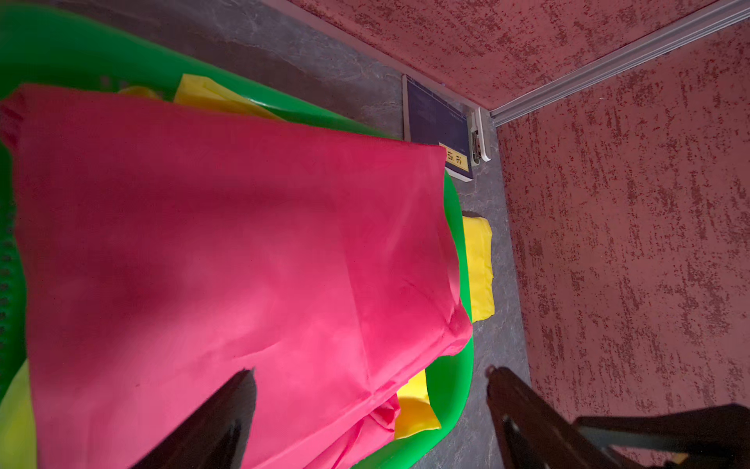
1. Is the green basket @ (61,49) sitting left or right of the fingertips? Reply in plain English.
Compared with the jaws, the green basket @ (61,49) is off to the left.
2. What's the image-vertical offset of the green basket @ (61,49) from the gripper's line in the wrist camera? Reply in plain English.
The tool-frame vertical offset from the gripper line to the green basket @ (61,49) comes out to 10.3 centimeters up.
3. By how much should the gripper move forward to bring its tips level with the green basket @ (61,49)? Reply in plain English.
The remaining forward travel before the fingers are even with the green basket @ (61,49) is 7.7 centimeters.
